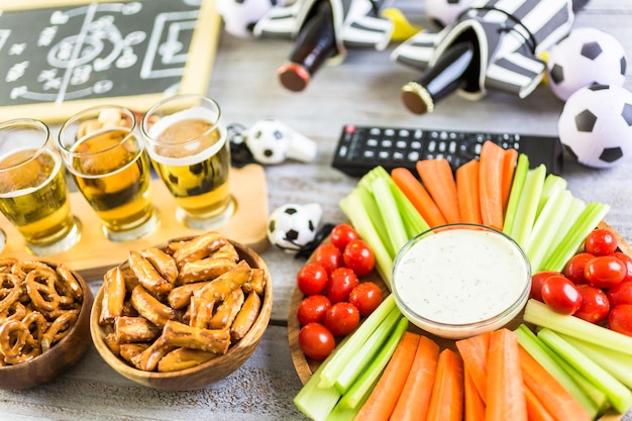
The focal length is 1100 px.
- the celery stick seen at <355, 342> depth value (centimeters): 80.6
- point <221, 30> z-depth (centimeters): 121.0
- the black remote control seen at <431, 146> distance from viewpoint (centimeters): 96.8
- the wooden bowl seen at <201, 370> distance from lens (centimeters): 77.2
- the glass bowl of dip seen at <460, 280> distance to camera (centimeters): 81.3
